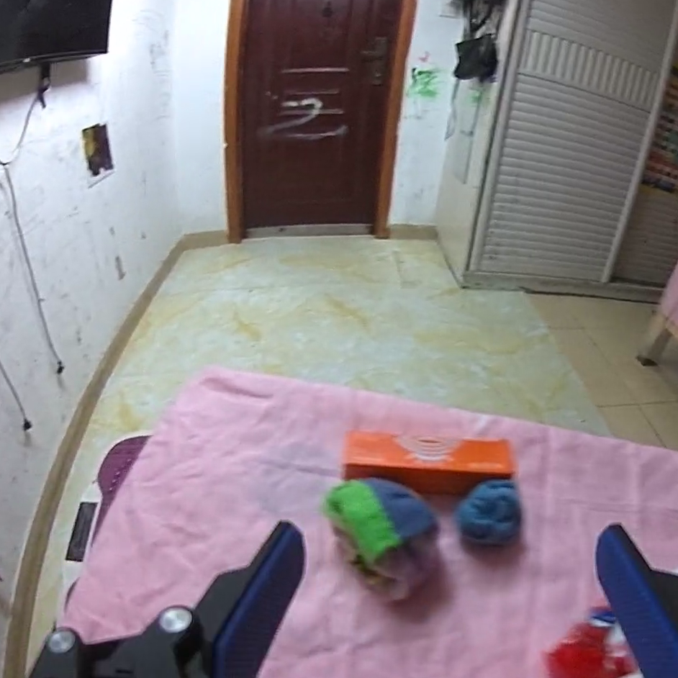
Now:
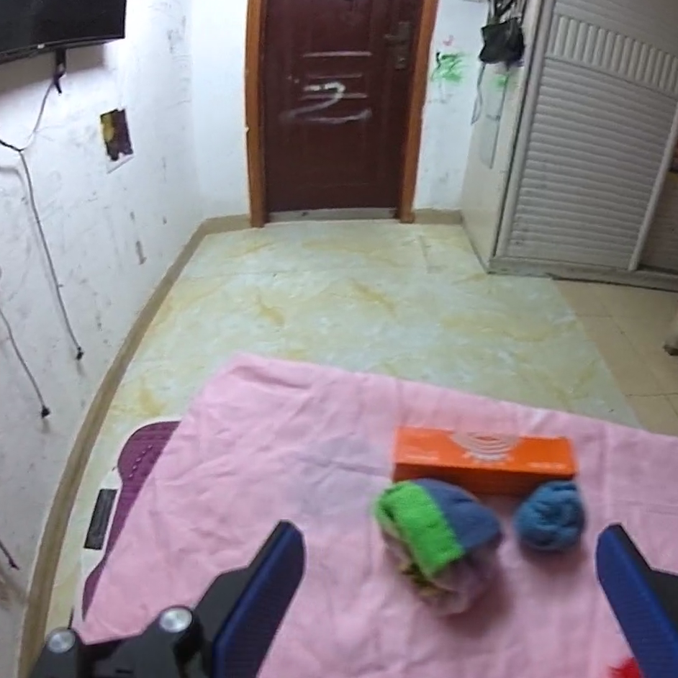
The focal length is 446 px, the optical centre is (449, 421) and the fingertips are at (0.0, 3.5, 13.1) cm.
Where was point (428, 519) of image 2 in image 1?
[369, 511]
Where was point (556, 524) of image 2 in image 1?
[492, 518]
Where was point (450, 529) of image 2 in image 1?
[389, 520]
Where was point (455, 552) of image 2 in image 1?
[393, 541]
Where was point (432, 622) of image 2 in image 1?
[378, 608]
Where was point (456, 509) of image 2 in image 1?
[396, 503]
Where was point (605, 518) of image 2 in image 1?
[546, 516]
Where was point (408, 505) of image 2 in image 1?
[352, 500]
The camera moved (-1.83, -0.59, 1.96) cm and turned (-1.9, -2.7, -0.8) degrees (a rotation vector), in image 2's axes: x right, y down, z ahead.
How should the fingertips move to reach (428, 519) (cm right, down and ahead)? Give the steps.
Same point in image 1: (369, 511)
Lens distortion: small
Corrected for the turn = (369, 511) rotated by (1.9, 2.7, 0.8) degrees = (390, 494)
Parallax in x = 390 - 428 = -38 px
Pixels from centre = 390 - 449 = -59 px
Depth = (focal length * move right - pixels from centre * move ahead) / parallax = (446 * (-1.83) - (-59) * 1.96) / (-38) = (-816.18 - (-115.64)) / (-38) = -700.54 / (-38) = 18.4 cm
Right of the camera = (x - centre x) * depth / focal length = (428 - 449) * 18.4 / 446 = -0.9 cm
Down from the camera = (y - centre y) * depth / focal length = (519 - 421) * 18.4 / 446 = 4.0 cm
From the fingertips = (right, down, depth) - fingertips = (-0.9, 4.0, 18.4) - (0.0, 3.5, 13.1) = (-0.9, 0.5, 5.3) cm
Between the fingers? no
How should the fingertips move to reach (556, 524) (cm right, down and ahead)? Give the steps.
Same point in image 1: (492, 518)
Lens distortion: too large to triangulate
Depth ≈ 19.6 cm
Right of the camera ≈ 4.9 cm
Down from the camera ≈ 4.7 cm
From the fingertips = (right, down, depth) - fingertips = (4.9, 4.7, 19.6) - (0.0, 3.5, 13.1) = (4.9, 1.2, 6.5) cm
Between the fingers? no
